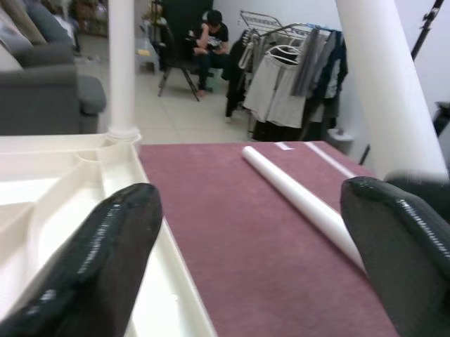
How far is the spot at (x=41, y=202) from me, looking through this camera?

31.1 centimetres

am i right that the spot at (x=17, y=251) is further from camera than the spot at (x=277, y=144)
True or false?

false

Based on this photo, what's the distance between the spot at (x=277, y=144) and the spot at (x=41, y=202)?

51.3 centimetres

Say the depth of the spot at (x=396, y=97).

20.3 centimetres

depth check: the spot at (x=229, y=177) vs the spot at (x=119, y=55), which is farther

the spot at (x=229, y=177)

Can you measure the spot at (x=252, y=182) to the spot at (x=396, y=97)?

31.9 centimetres

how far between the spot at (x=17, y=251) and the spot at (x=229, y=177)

31.6 centimetres

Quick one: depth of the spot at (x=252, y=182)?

50.3 centimetres

